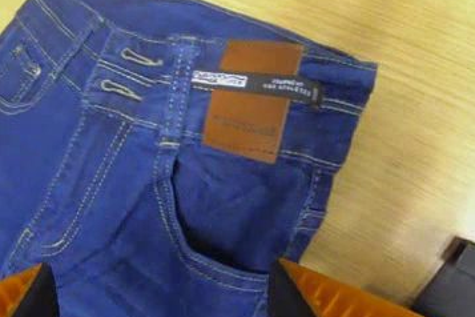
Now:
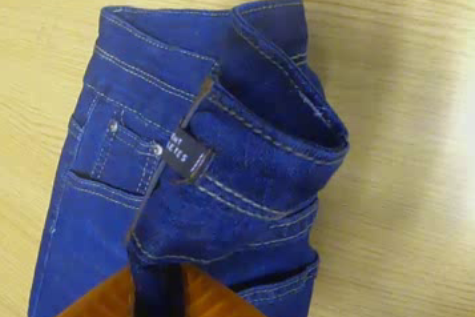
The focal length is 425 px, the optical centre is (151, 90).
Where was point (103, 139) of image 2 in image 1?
[7, 56]
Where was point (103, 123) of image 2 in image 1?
[13, 45]
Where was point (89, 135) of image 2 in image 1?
[0, 52]
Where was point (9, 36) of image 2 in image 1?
out of view
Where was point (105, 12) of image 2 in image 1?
out of view
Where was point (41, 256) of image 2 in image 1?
out of view
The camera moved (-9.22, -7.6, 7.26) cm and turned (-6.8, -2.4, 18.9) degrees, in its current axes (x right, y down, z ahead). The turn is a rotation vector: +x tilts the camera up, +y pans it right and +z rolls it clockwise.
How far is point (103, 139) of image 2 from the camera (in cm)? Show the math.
Same point in image 1: (7, 56)
Lens distortion: too large to triangulate
Depth by eye ~ 29.5 cm
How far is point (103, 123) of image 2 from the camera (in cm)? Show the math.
Same point in image 1: (13, 45)
Lens distortion: too large to triangulate
Depth by eye ~ 29.6 cm
